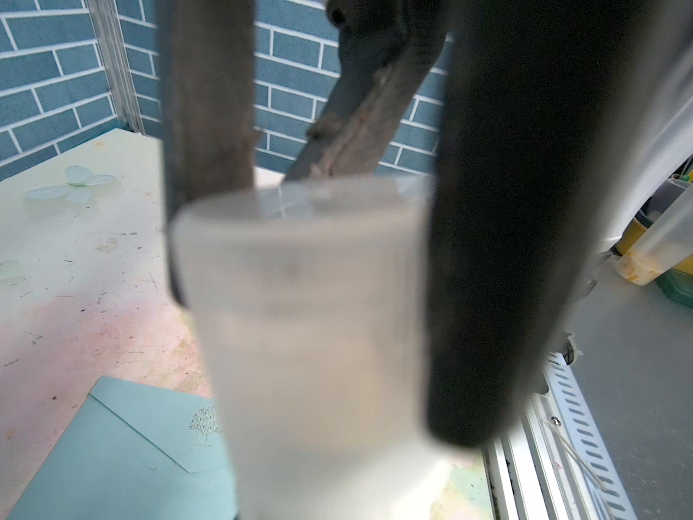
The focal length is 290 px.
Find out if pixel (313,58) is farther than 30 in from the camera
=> no
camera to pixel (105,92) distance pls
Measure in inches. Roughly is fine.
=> approximately 23 in
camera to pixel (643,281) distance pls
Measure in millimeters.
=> approximately 611 mm
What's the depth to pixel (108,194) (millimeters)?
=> approximately 442 mm
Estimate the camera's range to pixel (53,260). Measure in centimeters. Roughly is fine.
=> approximately 33 cm
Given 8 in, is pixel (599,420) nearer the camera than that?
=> no
